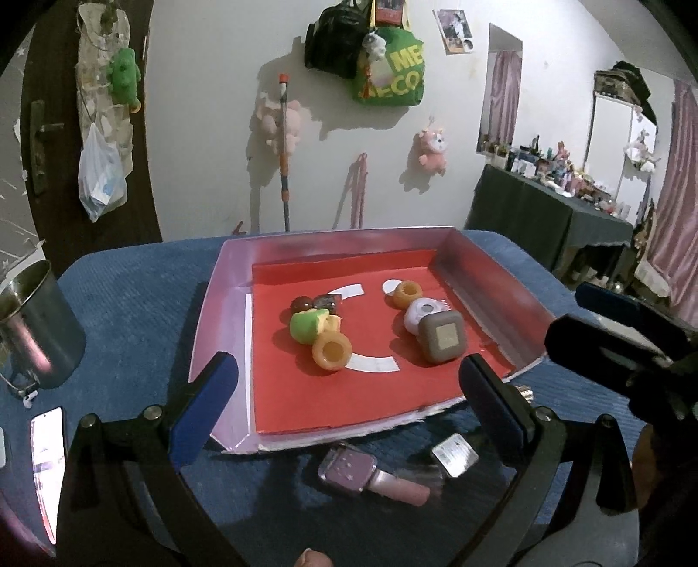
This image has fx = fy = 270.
### Locate the blue worktop and estimate the distance from the camera (centimetres).
x=131, y=305, 27.8 cm

### Find a lilac nail polish bottle. Give the pixel, then the depth in centimetres.
x=371, y=477, 14.5 cm

